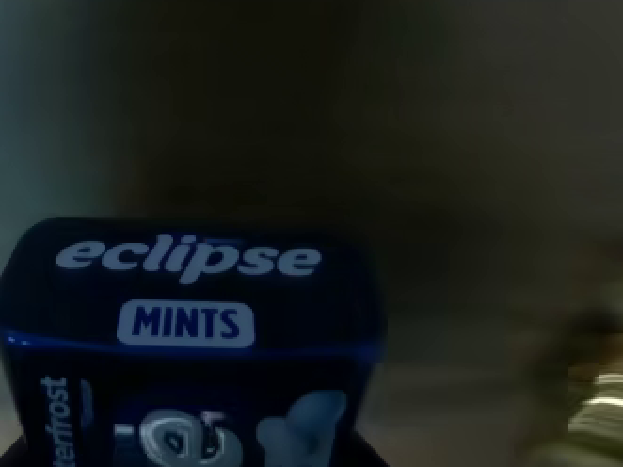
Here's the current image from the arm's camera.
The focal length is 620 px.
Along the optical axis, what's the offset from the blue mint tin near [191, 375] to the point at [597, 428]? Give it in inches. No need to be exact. Close to 4 inches.
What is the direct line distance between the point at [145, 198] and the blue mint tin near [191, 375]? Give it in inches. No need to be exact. Around 2 inches.
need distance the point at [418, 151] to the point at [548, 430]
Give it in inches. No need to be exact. I get 3 inches.
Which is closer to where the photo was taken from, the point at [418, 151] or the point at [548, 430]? The point at [418, 151], I think.
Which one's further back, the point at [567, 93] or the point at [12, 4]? the point at [567, 93]
